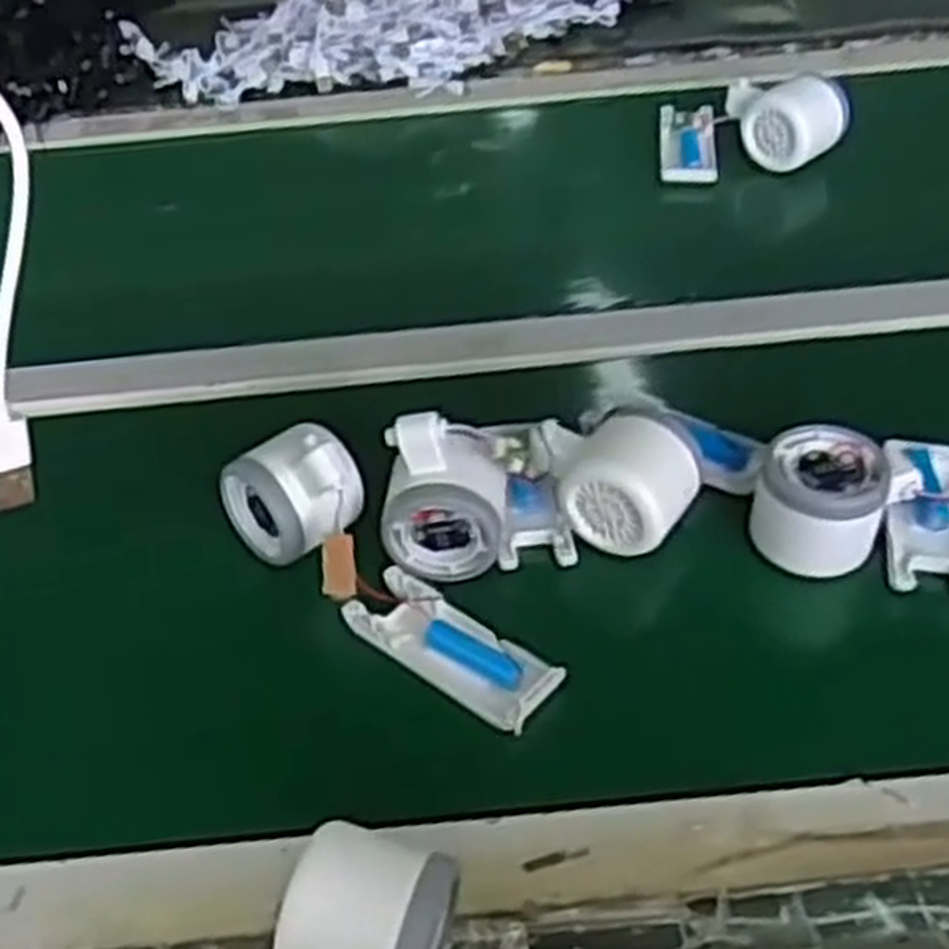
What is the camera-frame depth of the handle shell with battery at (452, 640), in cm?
55.7
